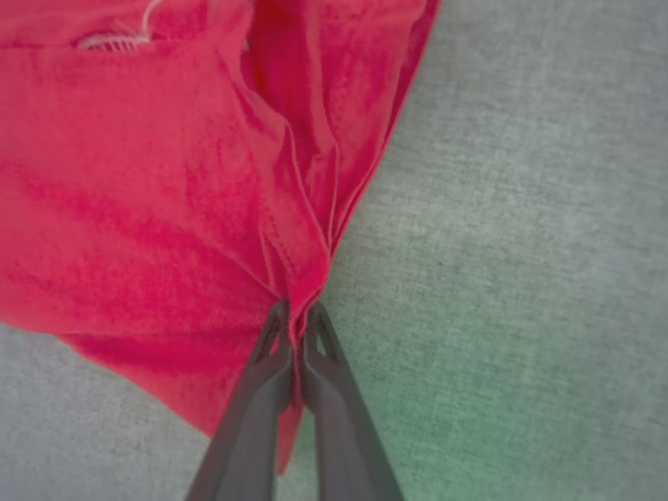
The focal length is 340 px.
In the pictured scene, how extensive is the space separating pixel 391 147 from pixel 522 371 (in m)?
0.070

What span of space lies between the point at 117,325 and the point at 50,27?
9.3 centimetres

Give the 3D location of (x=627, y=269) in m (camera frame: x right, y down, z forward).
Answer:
(0.076, 0.005, 0.097)

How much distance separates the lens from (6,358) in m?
0.108

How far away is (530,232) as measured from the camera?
0.097 metres

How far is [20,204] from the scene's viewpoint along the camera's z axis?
0.316ft

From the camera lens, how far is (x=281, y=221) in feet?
0.298

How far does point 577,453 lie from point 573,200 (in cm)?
6.9

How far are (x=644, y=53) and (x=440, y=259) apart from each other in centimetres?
7.7

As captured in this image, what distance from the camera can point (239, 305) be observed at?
0.098 meters

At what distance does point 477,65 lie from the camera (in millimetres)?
97

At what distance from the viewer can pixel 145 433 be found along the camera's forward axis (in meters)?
0.107

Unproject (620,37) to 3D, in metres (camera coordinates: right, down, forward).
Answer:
(0.076, -0.057, 0.097)

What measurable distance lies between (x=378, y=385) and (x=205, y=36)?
10.9cm

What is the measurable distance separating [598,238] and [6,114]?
176mm

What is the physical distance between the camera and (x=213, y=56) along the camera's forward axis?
9.0cm

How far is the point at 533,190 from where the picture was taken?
0.097m

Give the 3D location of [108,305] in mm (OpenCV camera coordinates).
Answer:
(-70, 17, 100)
